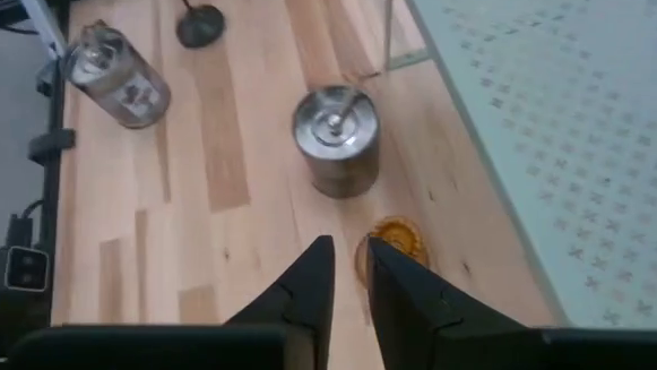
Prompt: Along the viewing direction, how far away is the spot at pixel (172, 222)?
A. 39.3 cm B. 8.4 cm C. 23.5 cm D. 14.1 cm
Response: A. 39.3 cm

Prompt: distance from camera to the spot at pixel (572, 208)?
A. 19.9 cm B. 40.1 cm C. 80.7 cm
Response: A. 19.9 cm

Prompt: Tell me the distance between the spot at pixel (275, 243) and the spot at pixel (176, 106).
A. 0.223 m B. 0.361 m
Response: A. 0.223 m

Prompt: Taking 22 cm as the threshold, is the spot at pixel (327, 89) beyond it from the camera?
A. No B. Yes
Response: B. Yes

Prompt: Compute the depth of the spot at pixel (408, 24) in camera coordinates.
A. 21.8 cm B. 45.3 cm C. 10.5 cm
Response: B. 45.3 cm

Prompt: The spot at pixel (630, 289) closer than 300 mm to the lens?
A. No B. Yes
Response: B. Yes

